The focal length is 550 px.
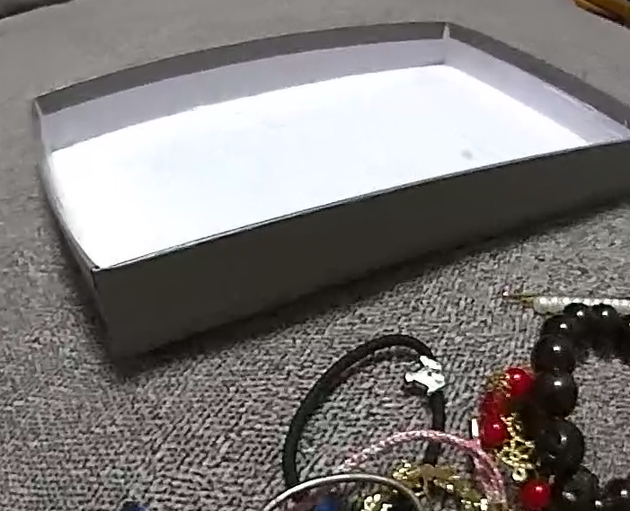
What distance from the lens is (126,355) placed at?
0.161m

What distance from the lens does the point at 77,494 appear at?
0.126 meters

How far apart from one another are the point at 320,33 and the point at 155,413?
0.919 ft

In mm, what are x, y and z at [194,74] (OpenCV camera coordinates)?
(-68, -111, 316)

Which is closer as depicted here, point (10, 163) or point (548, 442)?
point (548, 442)

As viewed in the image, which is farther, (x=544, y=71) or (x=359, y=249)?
(x=544, y=71)

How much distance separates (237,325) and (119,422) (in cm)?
5.1

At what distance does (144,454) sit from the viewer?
13.7 cm

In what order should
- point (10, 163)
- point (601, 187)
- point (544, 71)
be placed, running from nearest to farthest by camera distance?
point (601, 187) → point (10, 163) → point (544, 71)

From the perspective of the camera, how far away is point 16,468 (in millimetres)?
133

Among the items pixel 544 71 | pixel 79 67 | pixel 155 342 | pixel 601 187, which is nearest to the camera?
pixel 155 342

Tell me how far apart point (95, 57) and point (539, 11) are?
538 mm

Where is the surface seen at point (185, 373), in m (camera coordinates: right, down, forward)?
(-0.039, 0.035, 0.162)

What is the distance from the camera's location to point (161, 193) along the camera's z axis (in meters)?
0.249

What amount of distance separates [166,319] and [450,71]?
1.029 feet

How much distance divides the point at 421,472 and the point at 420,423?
2.1 centimetres

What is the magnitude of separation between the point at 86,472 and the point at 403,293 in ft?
0.392

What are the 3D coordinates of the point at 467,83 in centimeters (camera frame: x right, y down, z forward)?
(10.8, -12.4, 37.0)

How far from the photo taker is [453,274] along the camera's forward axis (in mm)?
203

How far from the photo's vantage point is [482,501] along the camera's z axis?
5.26 inches

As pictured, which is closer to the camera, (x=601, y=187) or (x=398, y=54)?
(x=601, y=187)

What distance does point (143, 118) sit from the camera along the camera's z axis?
311 mm

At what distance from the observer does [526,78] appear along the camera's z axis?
34.4cm
